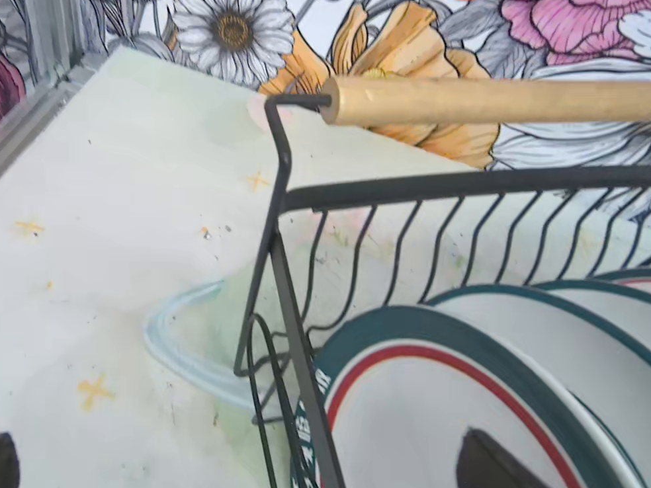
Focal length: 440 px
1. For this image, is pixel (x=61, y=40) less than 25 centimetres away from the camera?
No.
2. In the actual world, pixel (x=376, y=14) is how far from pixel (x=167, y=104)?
~220 millimetres
